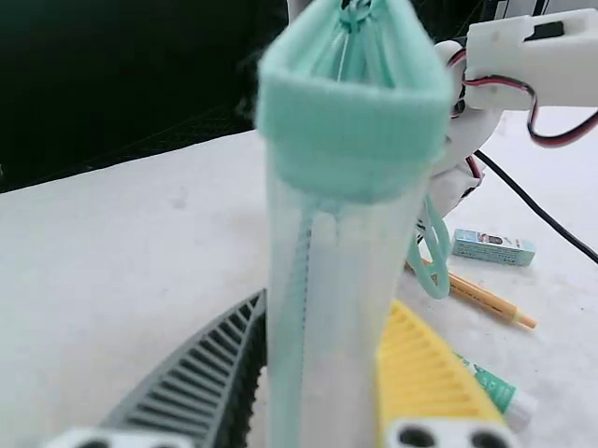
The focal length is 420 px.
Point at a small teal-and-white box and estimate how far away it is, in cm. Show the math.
Position in the image: (472, 245)
Opposite edges: (491, 260), (496, 236)
Size in the image = √((496 − 491)² + (260 − 236)²) = 25 px
Actual size ≈ 1.9 cm
Distance from the camera = focal length × actual size ÷ size in the image = 420 × 1.9 ÷ 25 = 31.9 cm
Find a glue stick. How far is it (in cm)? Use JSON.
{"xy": [516, 405], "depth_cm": 21.9}
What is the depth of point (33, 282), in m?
0.31
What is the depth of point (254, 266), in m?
0.32
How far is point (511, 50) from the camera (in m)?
0.20
